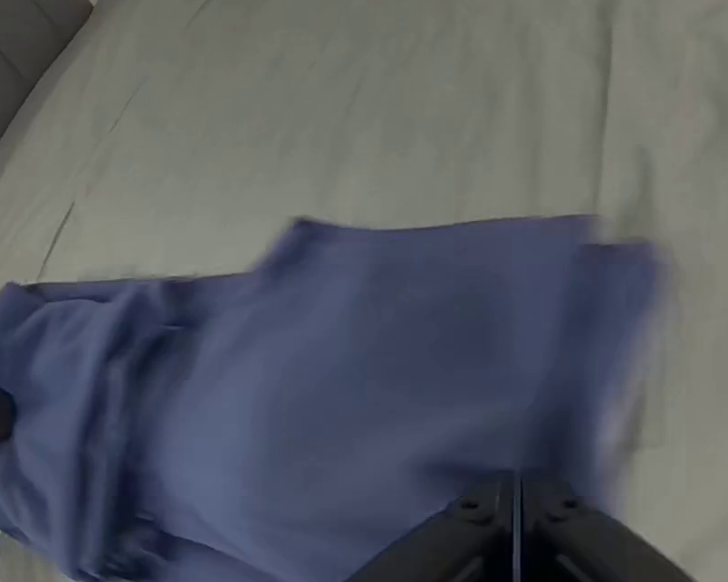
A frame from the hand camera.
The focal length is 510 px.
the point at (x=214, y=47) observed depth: 48.5 centimetres
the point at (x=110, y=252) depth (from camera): 38.4 centimetres
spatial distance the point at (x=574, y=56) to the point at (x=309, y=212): 18.0 centimetres
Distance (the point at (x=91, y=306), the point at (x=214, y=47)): 28.9 centimetres
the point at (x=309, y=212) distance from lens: 29.4 centimetres
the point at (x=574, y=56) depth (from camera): 26.2 centimetres
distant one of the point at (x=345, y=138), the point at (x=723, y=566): the point at (x=345, y=138)
